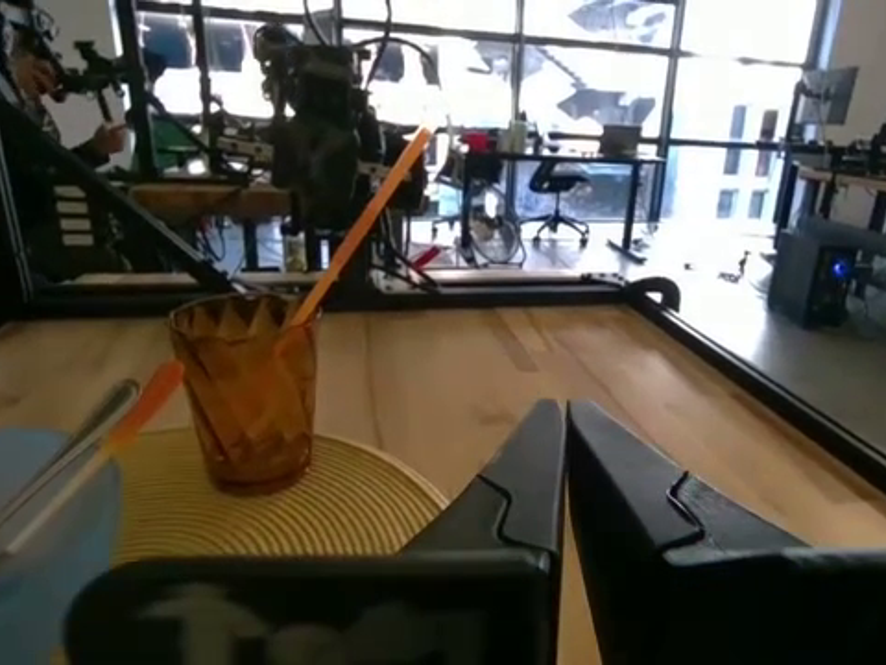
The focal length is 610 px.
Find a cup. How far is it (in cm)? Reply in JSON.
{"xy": [250, 381], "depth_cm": 34.3}
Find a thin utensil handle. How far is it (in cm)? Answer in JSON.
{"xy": [113, 407], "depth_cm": 29.8}
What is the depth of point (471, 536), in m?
0.06
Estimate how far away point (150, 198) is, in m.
1.48
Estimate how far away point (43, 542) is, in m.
0.26
